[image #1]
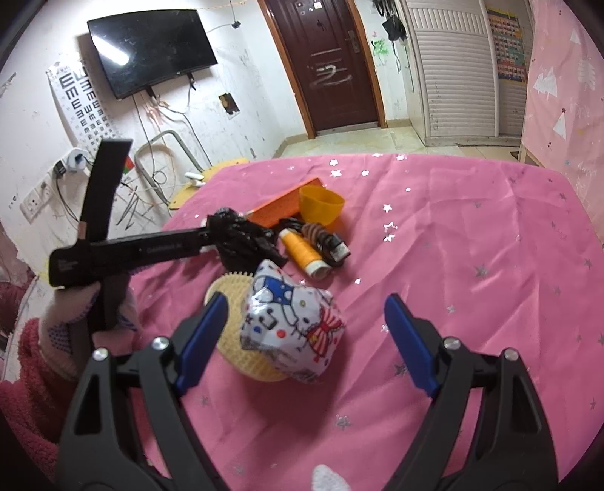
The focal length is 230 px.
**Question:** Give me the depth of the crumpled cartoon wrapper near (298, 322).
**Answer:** roughly 10.4 centimeters

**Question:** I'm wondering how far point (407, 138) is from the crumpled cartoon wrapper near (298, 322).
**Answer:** roughly 230.5 centimeters

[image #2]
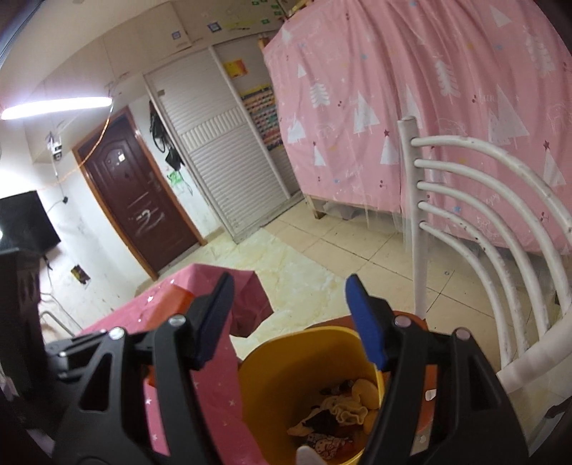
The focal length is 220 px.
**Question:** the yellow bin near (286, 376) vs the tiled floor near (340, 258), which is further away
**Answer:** the tiled floor

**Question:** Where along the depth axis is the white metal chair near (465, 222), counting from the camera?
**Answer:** roughly 21.2 centimeters

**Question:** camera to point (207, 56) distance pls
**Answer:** roughly 160.5 centimeters

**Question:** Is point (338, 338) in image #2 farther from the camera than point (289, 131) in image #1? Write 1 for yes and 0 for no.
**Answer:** 0

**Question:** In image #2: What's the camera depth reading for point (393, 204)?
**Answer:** roughly 105.5 centimeters

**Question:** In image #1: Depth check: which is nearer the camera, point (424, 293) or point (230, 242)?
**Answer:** point (424, 293)

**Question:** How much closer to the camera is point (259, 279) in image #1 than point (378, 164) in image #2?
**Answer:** 92.4 centimeters

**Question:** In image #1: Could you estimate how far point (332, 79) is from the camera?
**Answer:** roughly 203.7 centimeters

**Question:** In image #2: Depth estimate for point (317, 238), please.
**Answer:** roughly 168.0 centimeters

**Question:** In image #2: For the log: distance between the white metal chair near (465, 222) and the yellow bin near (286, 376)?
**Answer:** roughly 37.0 centimeters

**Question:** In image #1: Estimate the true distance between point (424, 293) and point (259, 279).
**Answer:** roughly 10.6 centimeters

